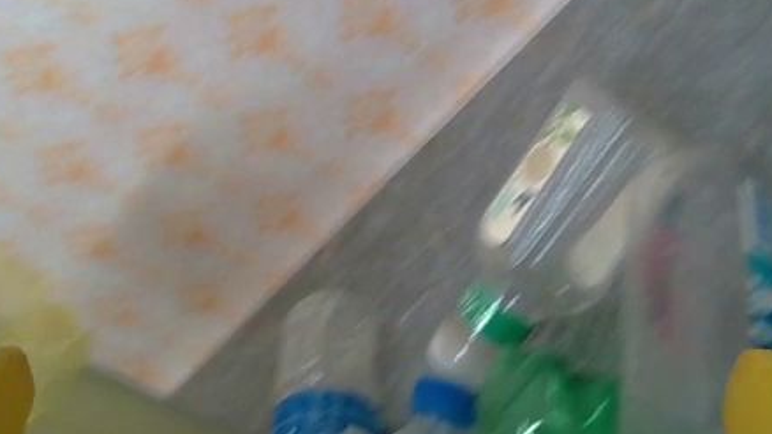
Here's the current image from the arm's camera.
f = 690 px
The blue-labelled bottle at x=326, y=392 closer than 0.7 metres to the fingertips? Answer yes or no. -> yes
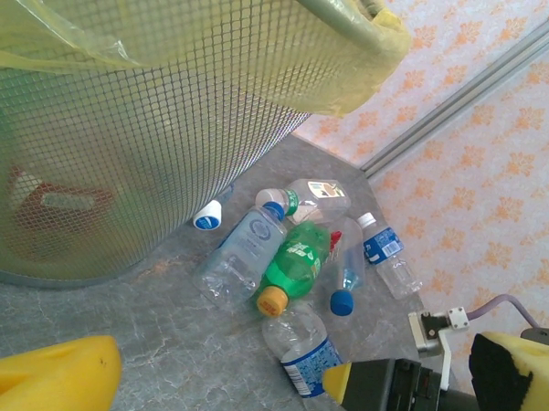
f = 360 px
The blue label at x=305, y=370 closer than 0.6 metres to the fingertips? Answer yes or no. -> yes
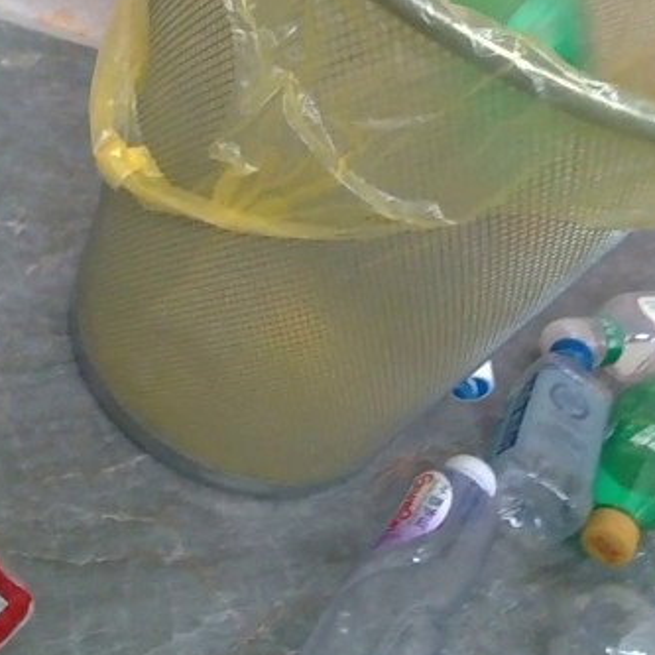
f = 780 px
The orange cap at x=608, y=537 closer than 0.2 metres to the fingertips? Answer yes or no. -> no
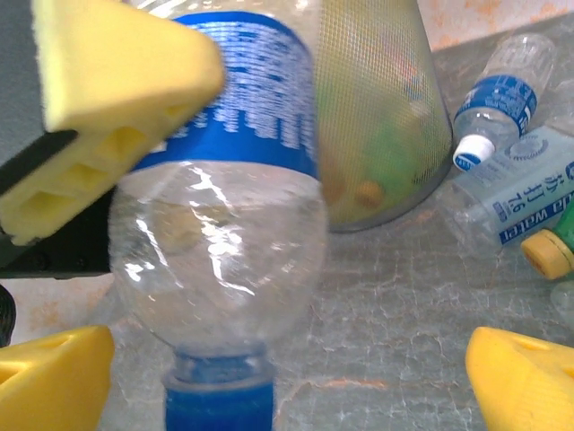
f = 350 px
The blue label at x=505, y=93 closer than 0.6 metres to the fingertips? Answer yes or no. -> yes
